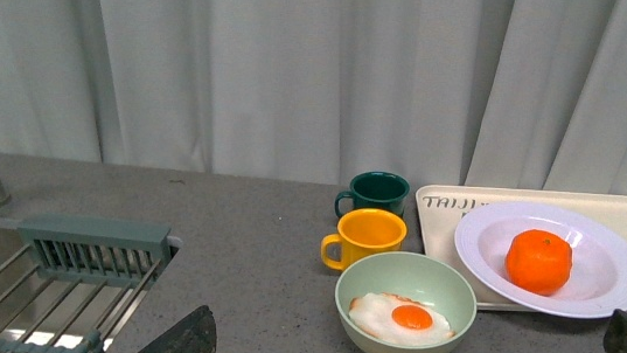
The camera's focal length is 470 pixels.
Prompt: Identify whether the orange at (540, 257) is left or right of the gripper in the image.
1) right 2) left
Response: 1

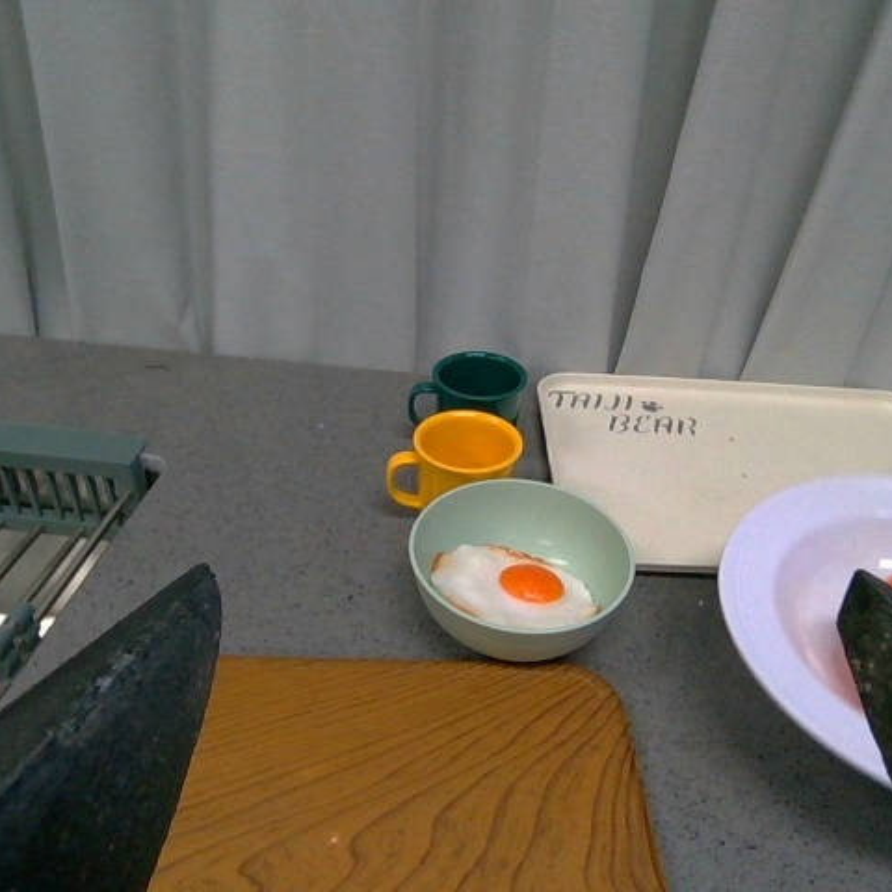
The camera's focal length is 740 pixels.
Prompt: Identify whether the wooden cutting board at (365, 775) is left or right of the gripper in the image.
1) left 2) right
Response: 1

